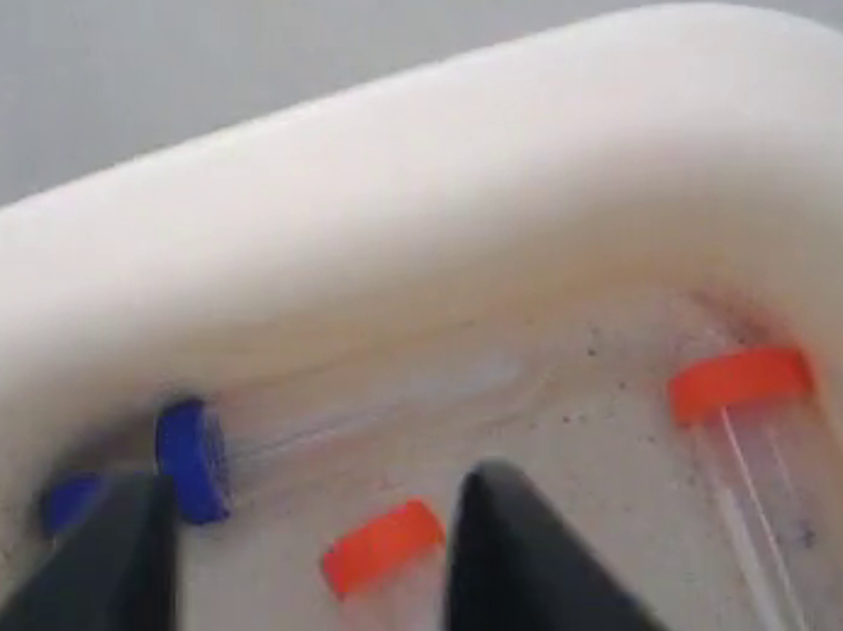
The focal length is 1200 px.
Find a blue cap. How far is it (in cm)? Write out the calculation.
Pixel: (191, 449)
Edge pixels: (160, 467), (225, 457)
Apparent span = √((225 - 160)² + (467 - 457)²) = 66 px
Real span ≈ 2.1 cm
Distance = focal length × real span / apparent span = 1200 × 2.1 / 66 = 38.2 cm
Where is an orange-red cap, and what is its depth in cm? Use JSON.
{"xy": [403, 534], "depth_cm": 34.4}
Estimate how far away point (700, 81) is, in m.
0.255
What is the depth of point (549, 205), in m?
0.291
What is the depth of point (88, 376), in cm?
31.4
